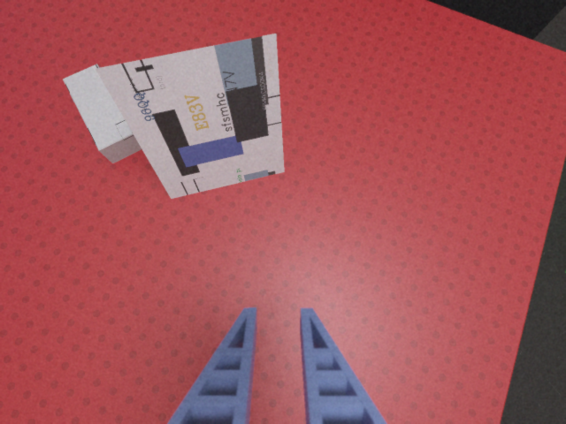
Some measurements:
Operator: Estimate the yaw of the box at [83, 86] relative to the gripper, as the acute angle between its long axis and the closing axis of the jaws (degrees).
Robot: 59
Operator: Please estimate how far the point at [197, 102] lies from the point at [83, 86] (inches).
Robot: 6.2
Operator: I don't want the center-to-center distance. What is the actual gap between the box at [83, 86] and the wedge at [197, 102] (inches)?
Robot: 1.0
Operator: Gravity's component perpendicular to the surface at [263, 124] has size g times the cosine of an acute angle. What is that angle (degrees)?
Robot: 75
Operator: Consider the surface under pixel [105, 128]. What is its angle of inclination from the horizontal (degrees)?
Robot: 0
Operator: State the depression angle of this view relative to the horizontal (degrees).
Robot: 74
